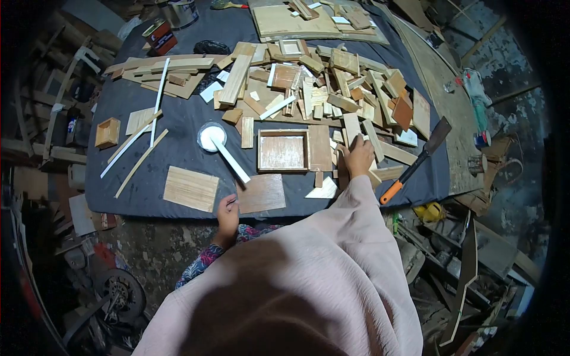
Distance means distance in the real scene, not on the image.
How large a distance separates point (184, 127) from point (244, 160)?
0.262 m

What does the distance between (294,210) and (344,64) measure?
526 mm

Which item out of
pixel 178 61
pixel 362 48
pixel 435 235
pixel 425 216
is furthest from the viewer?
pixel 425 216

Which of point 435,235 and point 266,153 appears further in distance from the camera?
point 435,235

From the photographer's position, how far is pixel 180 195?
541 mm

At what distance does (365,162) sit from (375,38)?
0.731m

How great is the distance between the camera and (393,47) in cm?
61.7

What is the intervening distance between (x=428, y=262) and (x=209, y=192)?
1.886 metres

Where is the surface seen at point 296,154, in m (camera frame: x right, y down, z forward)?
(0.057, -0.079, 0.567)

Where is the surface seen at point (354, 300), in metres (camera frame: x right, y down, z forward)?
(0.099, 0.157, 0.183)

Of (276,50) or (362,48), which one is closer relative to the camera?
(276,50)

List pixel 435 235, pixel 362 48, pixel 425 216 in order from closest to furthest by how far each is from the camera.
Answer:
pixel 362 48 → pixel 435 235 → pixel 425 216

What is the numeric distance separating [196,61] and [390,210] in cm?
163.6

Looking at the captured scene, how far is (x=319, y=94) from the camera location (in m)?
0.547

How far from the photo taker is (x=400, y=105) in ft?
1.684

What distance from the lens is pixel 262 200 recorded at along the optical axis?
1.849ft

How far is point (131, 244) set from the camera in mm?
1252

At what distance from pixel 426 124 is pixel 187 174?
94.7 cm

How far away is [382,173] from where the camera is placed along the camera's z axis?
559 mm

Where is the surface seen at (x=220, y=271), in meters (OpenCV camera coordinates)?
(-0.078, 0.124, 0.216)

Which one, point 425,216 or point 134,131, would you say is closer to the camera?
point 134,131

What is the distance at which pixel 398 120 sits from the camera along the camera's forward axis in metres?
0.515

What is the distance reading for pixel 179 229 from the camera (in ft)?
4.255
